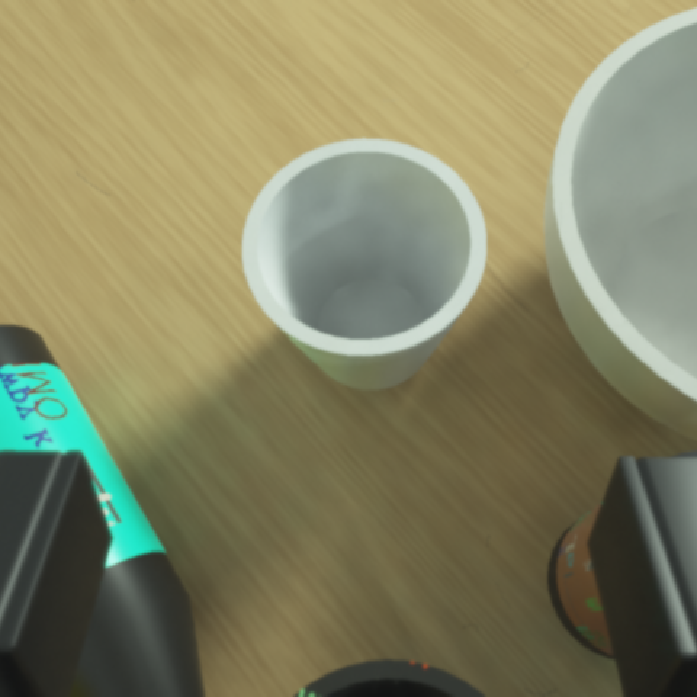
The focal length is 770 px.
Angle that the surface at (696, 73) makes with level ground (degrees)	79
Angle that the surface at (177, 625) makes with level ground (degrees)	68
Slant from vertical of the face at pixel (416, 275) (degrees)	11
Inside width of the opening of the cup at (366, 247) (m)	0.057
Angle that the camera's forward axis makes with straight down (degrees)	22
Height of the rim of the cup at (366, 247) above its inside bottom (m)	0.059
